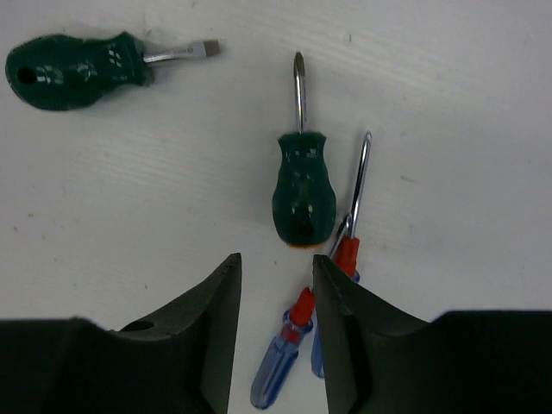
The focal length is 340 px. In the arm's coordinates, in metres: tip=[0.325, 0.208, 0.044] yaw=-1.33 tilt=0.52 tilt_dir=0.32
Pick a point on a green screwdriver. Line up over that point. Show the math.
Green screwdriver: at (304, 198)
Spot straight below the gripper: (278, 235)
Gap right in the image: about 0.013 m
Gap up in the image: about 0.020 m
Image right, in the arm's axes = (cos(yaw), sin(yaw)) = (cos(-1.33), sin(-1.33)) = (0.238, -0.971)
Image up, in the arm's axes = (-sin(yaw), cos(yaw)) = (0.971, 0.238)
Move = gap right * image right + gap up * image up = 0.013 * (0.238, -0.971) + 0.020 * (0.971, 0.238) = (0.023, -0.008) m
Target = tip + move = (0.325, 0.208) + (0.023, -0.008) = (0.348, 0.200) m
Distance to move = sqrt(0.023^2 + (-0.008)^2) = 0.024 m
Lined up before moving (within 0.02 m)? 0.024 >= 0.02, so no
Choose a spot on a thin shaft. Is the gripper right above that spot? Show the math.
Thin shaft: at (366, 141)
Spot straight below the gripper: (278, 235)
Gap right in the image: about 0.047 m
Gap up in the image: about 0.045 m
Image right, in the arm's axes = (cos(yaw), sin(yaw)) = (cos(-1.33), sin(-1.33)) = (0.238, -0.971)
Image up, in the arm's axes = (-sin(yaw), cos(yaw)) = (0.971, 0.238)
Move = gap right * image right + gap up * image up = 0.047 * (0.238, -0.971) + 0.045 * (0.971, 0.238) = (0.055, -0.035) m
Target = tip + move = (0.325, 0.208) + (0.055, -0.035) = (0.380, 0.173) m
Distance to move = sqrt(0.055^2 + (-0.035)^2) = 0.065 m
Lined up (within 0.02 m)? 0.065 >= 0.02, so no
